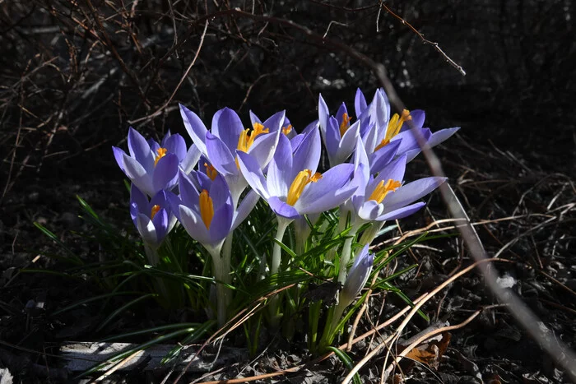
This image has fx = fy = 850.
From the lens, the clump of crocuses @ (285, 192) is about 43.5 centimeters away.
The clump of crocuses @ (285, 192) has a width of 16.7 centimeters.
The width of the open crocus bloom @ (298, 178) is 5.8 centimeters.
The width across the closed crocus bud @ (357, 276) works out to 1.0 centimeters.
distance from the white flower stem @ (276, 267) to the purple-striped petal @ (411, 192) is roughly 8.4 centimeters
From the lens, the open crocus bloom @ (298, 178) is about 42.4 centimeters away.
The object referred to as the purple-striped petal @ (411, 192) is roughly 3.5 centimeters long.
